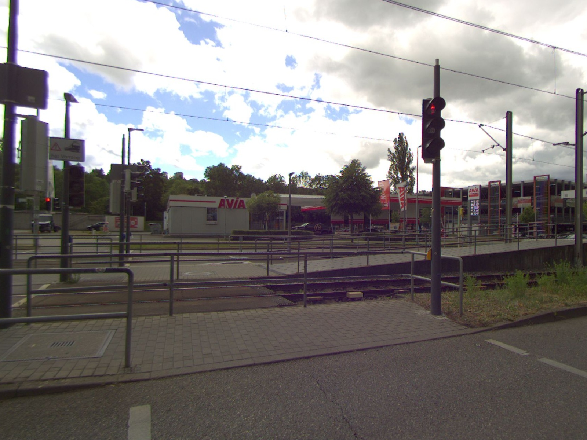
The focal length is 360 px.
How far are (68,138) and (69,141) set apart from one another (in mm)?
70

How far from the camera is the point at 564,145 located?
14836mm

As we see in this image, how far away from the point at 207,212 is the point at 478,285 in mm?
35721

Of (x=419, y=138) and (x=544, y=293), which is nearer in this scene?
(x=419, y=138)

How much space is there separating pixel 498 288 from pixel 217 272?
6.96 m

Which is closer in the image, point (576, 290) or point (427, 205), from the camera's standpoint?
point (427, 205)

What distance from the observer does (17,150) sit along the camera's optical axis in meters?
4.75

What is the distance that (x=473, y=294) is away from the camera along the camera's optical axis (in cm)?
695

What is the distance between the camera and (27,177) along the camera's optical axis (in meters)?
4.84

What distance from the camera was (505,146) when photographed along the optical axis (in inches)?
712

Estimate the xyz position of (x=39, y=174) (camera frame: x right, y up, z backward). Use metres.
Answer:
(-3.36, 0.58, -5.03)

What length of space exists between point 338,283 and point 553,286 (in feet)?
16.1

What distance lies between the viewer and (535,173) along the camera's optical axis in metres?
67.1

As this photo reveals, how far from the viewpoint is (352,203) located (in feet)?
111

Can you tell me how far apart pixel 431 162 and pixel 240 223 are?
124 feet

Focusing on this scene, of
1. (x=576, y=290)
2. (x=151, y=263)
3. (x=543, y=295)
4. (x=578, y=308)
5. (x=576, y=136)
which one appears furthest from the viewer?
(x=576, y=136)

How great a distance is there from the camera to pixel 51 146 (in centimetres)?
841

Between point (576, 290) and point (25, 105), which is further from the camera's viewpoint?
point (576, 290)

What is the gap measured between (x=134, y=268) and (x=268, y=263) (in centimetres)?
402

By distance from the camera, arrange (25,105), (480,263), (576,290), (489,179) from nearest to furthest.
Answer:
1. (25,105)
2. (576,290)
3. (480,263)
4. (489,179)

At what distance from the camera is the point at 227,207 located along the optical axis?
42047mm

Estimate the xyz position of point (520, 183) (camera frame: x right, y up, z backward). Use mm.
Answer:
(45591, 7145, -70017)

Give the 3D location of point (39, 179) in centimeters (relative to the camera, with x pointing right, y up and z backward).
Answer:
(-333, 51, -498)
